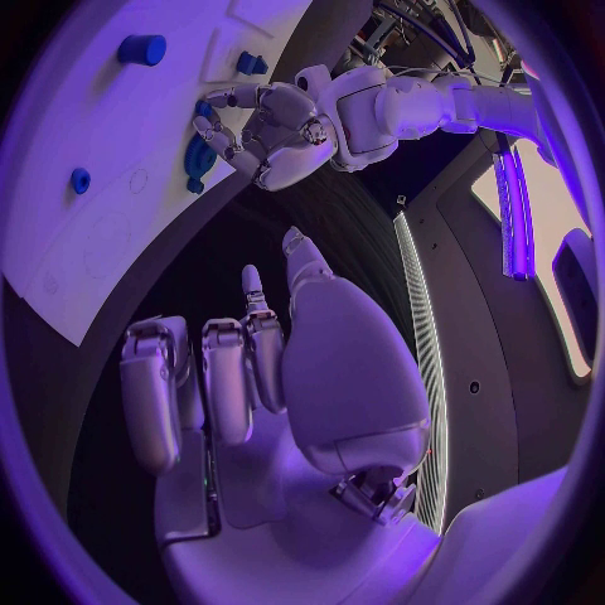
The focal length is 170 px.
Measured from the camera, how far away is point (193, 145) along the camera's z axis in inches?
5.93

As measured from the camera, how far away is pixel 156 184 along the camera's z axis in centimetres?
13.6
